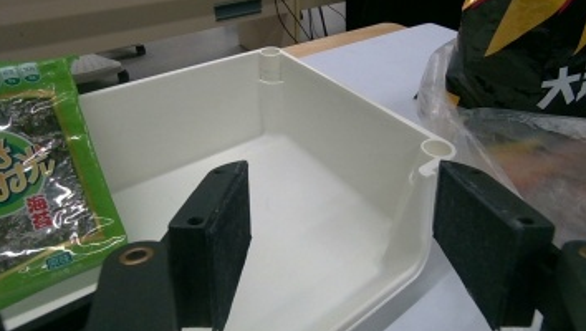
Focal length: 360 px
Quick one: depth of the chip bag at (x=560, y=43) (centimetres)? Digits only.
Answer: 20.2
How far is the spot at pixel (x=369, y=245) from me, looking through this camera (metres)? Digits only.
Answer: 0.240
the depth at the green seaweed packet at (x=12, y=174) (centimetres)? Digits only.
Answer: 20.7
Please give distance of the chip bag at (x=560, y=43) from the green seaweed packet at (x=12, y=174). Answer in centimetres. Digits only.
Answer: 32.3
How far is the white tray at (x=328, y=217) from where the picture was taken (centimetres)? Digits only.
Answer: 26.1
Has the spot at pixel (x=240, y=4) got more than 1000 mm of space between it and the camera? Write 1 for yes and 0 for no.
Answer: 1
